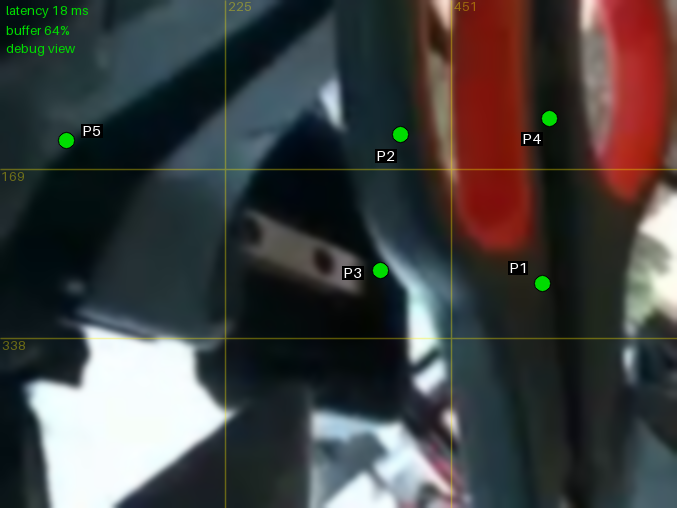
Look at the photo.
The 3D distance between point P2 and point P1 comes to 0.029 meters.
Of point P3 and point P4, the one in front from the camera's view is point P4.
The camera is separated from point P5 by 0.141 meters.
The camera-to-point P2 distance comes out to 0.113 meters.
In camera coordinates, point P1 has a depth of 0.128 meters.
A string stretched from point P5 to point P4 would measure 0.064 meters.
